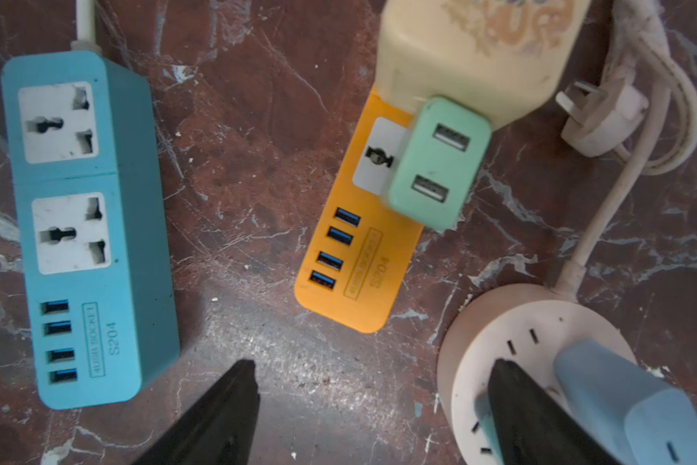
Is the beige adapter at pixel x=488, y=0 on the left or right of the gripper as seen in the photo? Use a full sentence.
To grasp the beige adapter at pixel x=488, y=0, the jaws have to slide right.

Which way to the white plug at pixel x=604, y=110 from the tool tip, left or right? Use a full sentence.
To grasp the white plug at pixel x=604, y=110, the jaws have to slide right.

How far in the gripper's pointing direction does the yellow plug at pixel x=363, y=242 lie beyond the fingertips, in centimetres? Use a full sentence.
The approach-axis offset between the TCP and the yellow plug at pixel x=363, y=242 is 6.2 centimetres.

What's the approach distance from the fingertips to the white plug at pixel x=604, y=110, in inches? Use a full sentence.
Moving straight along its axis, the tool tip reaches the level of the white plug at pixel x=604, y=110 after 3.6 inches.

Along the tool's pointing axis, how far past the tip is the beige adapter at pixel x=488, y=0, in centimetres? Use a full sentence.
Along the tool axis, the beige adapter at pixel x=488, y=0 sits beyond the tool tip by 4.0 centimetres.

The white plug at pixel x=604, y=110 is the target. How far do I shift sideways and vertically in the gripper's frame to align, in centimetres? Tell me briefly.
Move 11.5 centimetres to the right and 5.8 centimetres up.

